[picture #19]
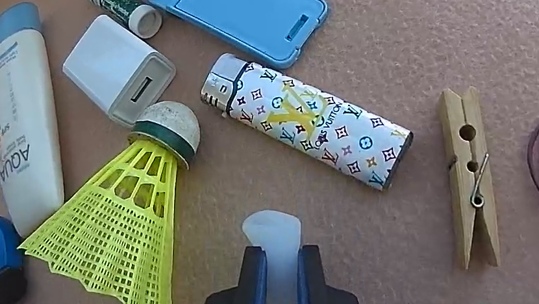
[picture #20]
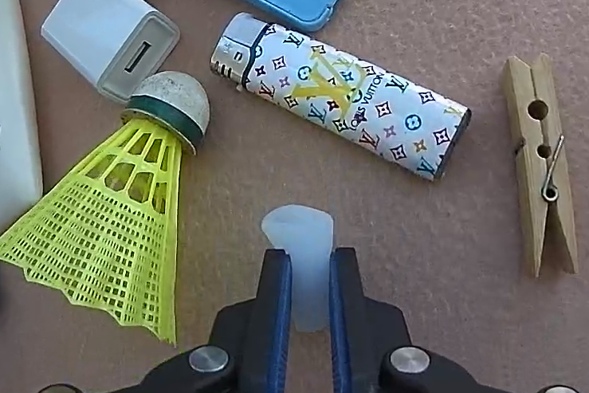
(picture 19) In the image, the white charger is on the left.
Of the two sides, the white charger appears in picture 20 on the left.
